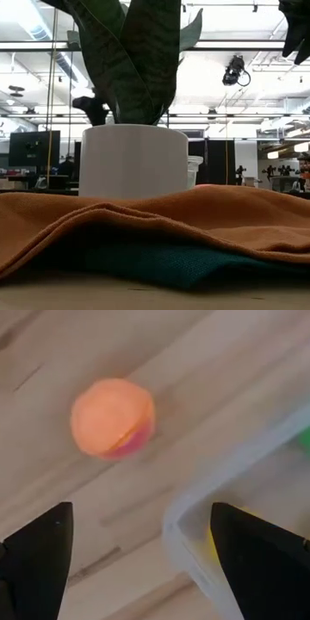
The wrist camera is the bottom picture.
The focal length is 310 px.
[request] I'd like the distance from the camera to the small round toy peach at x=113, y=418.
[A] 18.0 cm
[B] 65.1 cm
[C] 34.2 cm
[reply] A
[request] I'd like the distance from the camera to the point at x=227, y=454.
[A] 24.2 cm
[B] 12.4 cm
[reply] A
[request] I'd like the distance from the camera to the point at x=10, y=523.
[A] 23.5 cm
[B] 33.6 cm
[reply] A
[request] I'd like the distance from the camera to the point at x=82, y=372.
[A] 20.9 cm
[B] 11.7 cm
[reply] A
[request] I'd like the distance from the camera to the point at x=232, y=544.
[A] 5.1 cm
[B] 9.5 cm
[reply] B
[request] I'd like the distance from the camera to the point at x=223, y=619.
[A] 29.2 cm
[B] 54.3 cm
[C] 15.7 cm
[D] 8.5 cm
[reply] A
